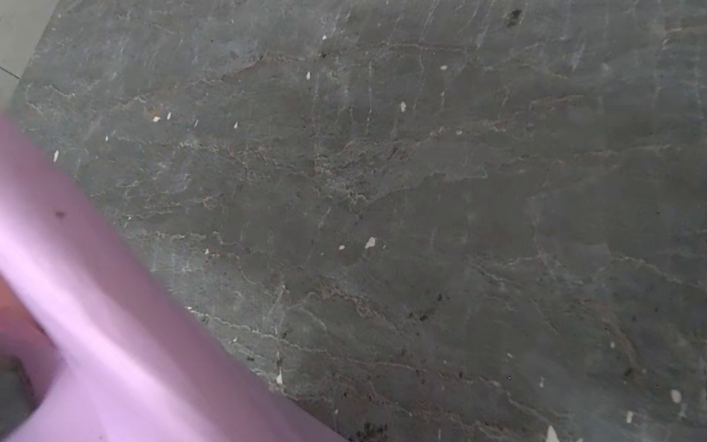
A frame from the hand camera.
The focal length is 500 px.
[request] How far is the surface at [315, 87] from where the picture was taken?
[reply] Approximately 29.8 cm.
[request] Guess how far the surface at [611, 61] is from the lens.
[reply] Approximately 21.7 cm.
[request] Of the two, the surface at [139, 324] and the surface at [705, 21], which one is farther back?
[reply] The surface at [705, 21].
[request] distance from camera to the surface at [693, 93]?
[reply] Approximately 19.7 cm.
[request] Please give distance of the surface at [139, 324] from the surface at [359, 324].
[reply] Approximately 17.1 cm.
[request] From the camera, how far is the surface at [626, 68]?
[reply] Approximately 21.3 cm.
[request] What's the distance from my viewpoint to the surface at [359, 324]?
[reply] Approximately 23.6 cm.
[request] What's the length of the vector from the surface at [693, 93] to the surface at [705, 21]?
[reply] Approximately 3.0 cm.
